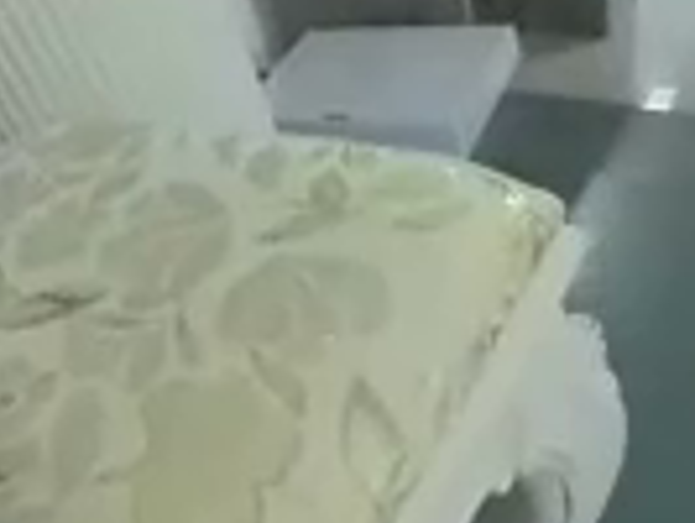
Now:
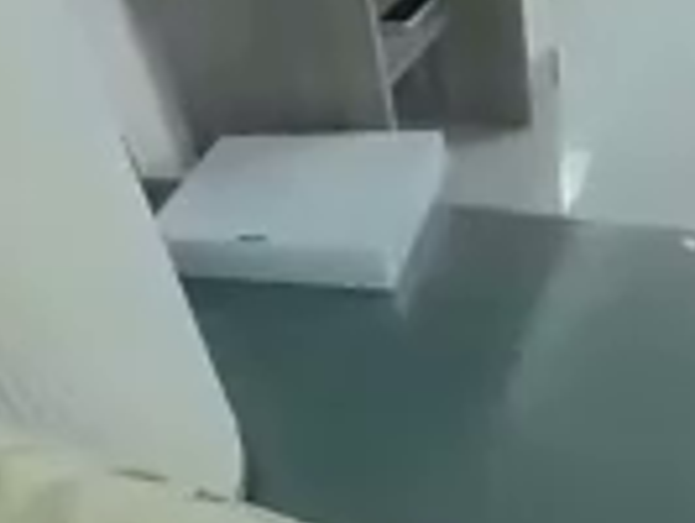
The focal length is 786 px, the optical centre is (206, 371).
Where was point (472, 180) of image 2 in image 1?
[545, 75]
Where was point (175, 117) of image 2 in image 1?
[263, 7]
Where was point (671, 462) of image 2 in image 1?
out of view
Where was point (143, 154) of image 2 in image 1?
[236, 49]
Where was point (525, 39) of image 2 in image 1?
out of view
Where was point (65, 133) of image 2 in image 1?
out of view
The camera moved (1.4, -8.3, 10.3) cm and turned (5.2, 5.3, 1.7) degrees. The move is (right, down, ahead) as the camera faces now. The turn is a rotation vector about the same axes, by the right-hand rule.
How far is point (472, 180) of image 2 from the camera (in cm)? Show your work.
In image 1: (545, 75)
Lens distortion: too large to triangulate
Estimated depth ≈ 149.0 cm
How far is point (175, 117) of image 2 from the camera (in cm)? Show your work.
In image 1: (263, 7)
Lens distortion: too large to triangulate
Estimated depth ≈ 120.0 cm
